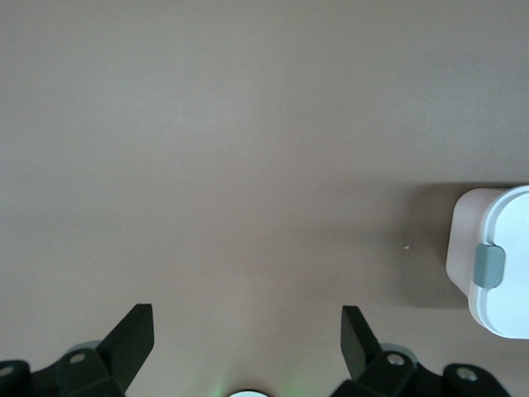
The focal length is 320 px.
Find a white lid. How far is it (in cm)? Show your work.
Location: (500, 305)
Edge pixels: (498, 197), (498, 334)
Size in pixels = 334 - 197 = 137 px
True size: about 21.2 cm
Distance = focal length * true size / size in pixels = 320 * 21.2 / 137 = 49.5 cm
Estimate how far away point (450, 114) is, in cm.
57.5
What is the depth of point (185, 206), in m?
0.623
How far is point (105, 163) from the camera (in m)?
0.614
